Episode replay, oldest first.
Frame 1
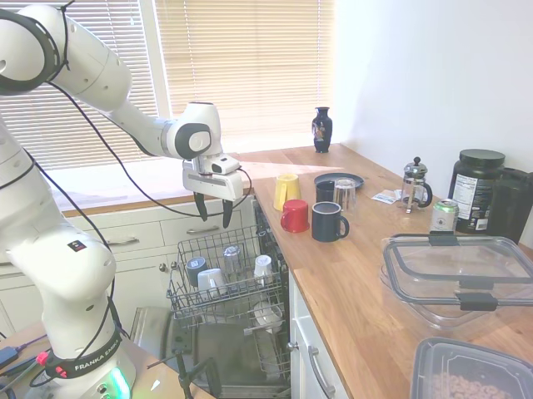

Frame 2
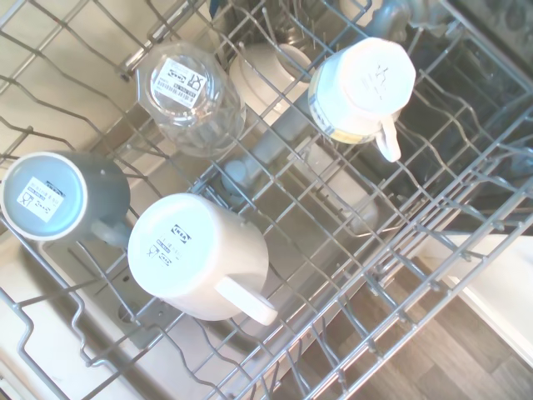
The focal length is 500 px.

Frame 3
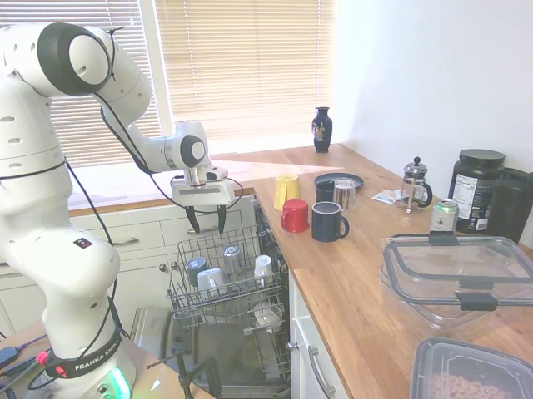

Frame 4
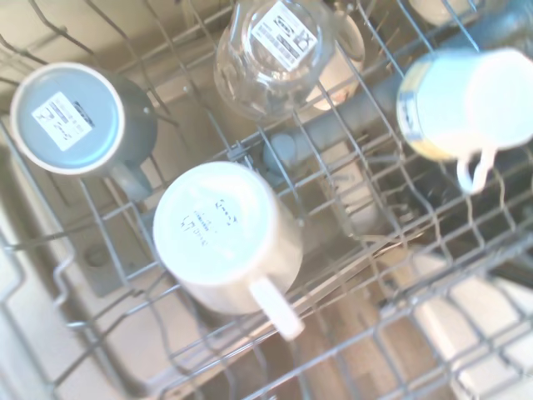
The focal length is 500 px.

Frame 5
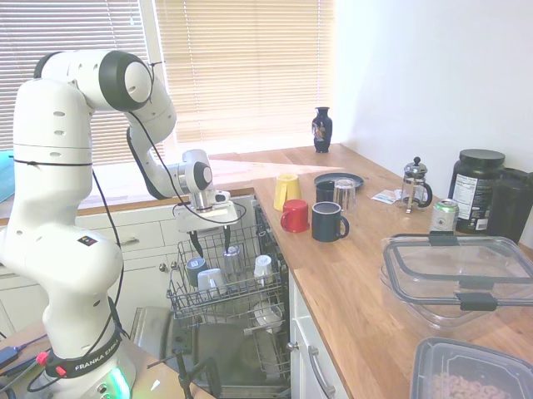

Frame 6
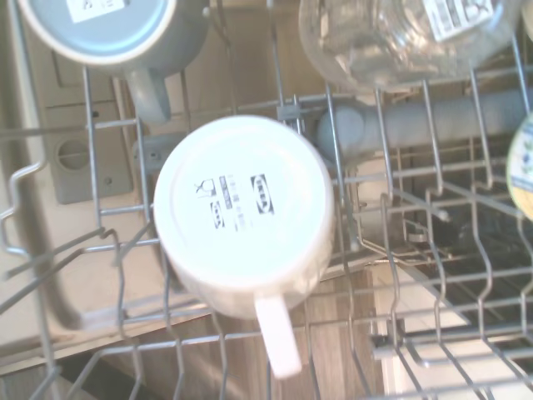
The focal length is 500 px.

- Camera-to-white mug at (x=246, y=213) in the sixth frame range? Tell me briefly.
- Roughly 23.4 cm.
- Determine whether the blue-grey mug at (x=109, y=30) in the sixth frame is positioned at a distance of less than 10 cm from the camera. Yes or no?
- No
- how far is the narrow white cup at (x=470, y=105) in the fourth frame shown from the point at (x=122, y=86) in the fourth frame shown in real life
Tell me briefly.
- Estimated: 23.7 cm.
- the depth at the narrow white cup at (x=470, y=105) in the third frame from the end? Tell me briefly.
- Approximately 32.0 cm.
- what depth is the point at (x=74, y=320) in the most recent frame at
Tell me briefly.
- Maybe 54.7 cm.
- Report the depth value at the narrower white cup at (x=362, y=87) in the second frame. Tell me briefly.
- It's roughly 37.5 cm from the lens.
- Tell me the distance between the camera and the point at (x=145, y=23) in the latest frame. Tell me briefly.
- Roughly 24.0 cm.
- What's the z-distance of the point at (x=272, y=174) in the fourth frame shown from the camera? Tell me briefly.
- Roughly 44.8 cm.
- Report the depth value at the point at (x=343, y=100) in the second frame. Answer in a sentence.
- The camera is 38.3 cm from the point at (x=343, y=100) in the second frame.
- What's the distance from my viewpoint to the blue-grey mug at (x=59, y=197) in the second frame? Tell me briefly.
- 42.3 cm from the camera.
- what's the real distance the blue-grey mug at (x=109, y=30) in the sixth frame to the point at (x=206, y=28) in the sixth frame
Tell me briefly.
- Around 7.7 cm.
